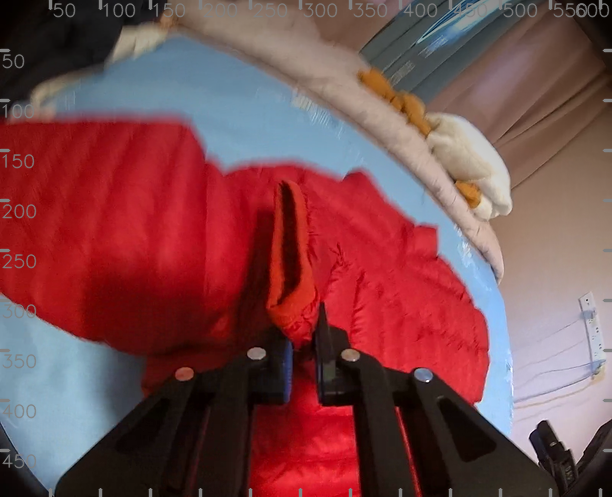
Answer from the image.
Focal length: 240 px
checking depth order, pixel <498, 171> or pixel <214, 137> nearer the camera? pixel <214, 137>
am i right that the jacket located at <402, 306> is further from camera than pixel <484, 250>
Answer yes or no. No
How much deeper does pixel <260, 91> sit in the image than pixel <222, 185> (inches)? 7.3
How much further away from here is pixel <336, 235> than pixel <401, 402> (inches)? 5.6
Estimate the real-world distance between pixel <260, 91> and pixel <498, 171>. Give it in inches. 30.5
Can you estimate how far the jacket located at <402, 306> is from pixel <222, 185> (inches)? 7.3
